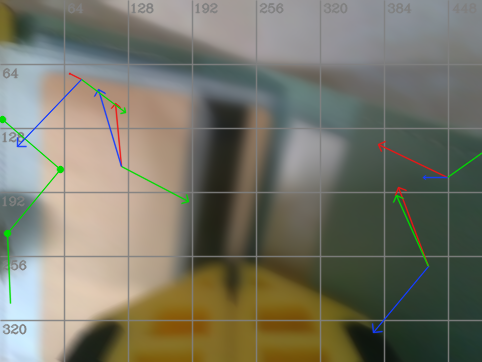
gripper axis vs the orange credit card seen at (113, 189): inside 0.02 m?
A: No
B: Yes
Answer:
A
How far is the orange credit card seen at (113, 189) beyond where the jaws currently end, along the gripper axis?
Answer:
0.008 m
